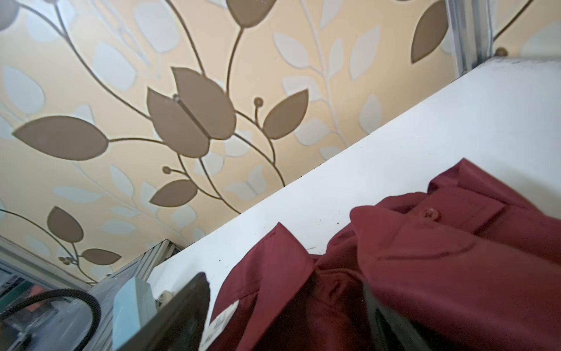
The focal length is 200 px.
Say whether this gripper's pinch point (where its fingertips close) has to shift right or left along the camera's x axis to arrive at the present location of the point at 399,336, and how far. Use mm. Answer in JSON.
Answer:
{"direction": "right", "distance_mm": 35}

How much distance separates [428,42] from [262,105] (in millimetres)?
315

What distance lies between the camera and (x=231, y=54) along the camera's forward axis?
13.15 inches

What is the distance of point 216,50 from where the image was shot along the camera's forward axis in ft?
1.081

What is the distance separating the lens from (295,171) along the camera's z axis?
45.0cm

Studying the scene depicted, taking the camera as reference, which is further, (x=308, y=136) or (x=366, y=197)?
(x=308, y=136)

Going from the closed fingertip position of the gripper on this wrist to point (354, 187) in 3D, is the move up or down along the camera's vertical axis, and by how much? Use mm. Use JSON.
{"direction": "up", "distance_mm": 30}

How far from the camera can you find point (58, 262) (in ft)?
1.712

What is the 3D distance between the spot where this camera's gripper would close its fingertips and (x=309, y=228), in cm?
16.5

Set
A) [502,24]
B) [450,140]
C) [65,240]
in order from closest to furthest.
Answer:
1. [450,140]
2. [502,24]
3. [65,240]

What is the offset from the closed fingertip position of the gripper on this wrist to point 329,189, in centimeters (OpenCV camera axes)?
(6.5, -2.5, 19.4)

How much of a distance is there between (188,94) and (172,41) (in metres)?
0.077

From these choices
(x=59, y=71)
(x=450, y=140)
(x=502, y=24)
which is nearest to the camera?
(x=450, y=140)

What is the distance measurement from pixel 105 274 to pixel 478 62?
0.970 meters

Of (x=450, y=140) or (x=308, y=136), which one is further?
(x=308, y=136)

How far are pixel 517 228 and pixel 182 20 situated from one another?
430 millimetres

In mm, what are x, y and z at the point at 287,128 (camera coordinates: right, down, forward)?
(4, -81, 402)

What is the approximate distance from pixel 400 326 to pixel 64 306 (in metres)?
0.902

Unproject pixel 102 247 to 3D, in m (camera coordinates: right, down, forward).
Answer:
(-0.473, 0.185, 0.506)

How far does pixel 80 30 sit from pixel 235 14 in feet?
0.787

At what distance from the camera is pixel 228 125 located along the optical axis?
1.272ft

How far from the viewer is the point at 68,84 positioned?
1.096ft

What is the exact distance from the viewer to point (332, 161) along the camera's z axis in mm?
335

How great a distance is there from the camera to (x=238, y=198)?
0.470 m

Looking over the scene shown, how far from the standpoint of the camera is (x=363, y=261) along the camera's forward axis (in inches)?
3.44

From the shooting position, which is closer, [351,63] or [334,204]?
[334,204]

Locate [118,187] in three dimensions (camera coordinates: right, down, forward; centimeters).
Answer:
(-36.6, 3.5, 43.0)
